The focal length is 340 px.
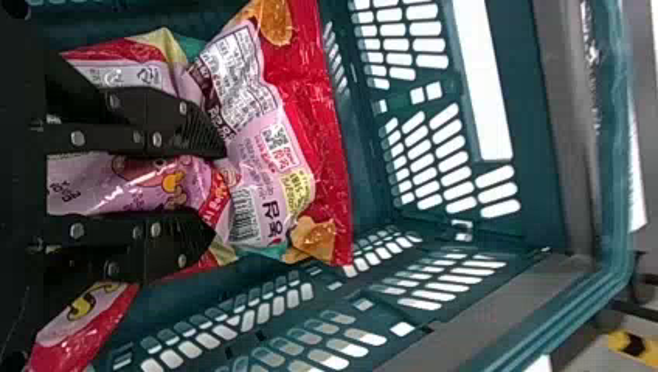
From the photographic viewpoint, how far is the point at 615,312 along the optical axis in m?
1.930

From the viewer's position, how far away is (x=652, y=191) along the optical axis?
190.3cm
